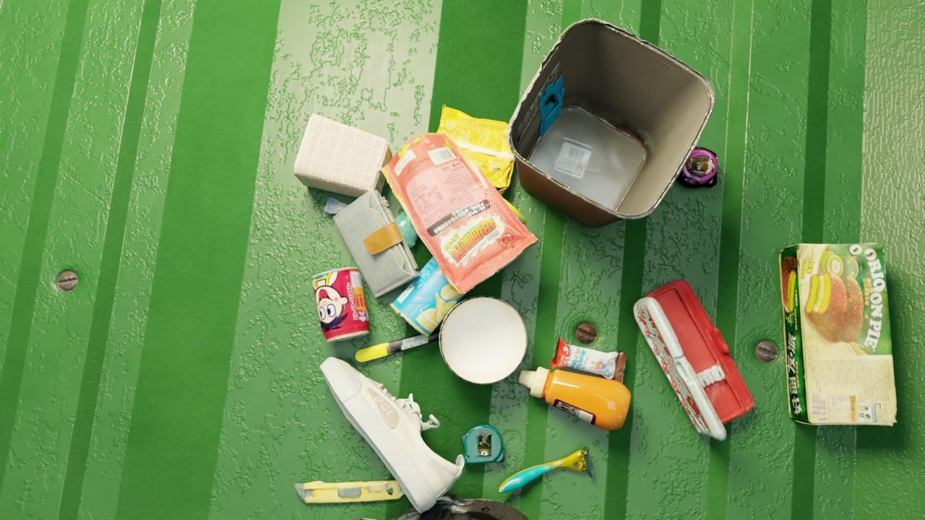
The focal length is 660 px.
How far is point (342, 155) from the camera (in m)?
0.88
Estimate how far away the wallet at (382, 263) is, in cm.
90.1
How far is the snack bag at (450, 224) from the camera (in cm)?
86.6
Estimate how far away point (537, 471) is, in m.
0.88
